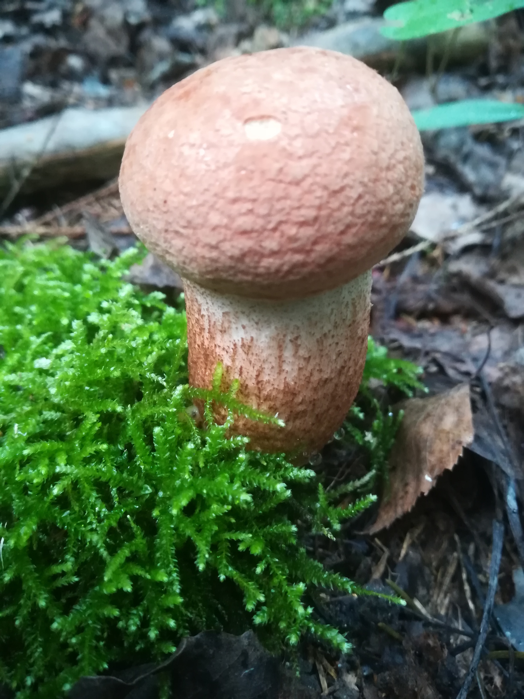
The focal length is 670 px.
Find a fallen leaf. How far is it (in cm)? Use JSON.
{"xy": [425, 448], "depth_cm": 18.2}
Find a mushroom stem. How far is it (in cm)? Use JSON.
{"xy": [284, 358], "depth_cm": 15.1}
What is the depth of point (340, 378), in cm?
16.0
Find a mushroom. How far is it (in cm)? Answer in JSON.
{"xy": [276, 223], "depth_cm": 12.3}
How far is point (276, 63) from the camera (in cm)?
13.2
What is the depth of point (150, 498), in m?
0.157
